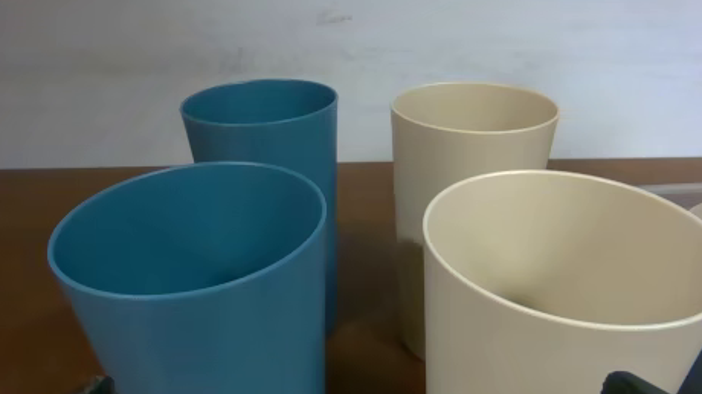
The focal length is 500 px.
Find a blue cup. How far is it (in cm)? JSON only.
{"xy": [186, 254], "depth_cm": 20.9}
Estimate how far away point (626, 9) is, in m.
0.535
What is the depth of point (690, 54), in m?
0.558
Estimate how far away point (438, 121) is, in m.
0.308
